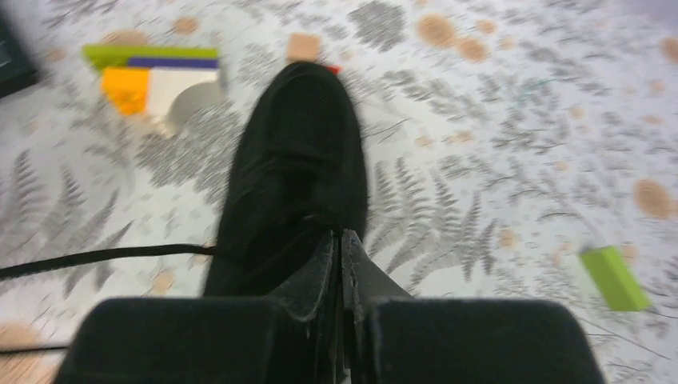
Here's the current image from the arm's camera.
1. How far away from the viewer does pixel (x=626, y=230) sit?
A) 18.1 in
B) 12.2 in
B) 12.2 in
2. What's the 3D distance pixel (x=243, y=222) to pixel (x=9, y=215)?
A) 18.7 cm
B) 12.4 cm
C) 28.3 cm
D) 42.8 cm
A) 18.7 cm
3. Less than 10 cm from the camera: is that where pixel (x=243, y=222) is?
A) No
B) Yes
A) No
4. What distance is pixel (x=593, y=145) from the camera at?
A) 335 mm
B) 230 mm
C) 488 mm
A) 335 mm
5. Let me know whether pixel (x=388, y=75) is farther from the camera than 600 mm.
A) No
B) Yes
A) No
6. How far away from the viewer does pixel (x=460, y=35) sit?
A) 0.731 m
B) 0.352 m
B) 0.352 m
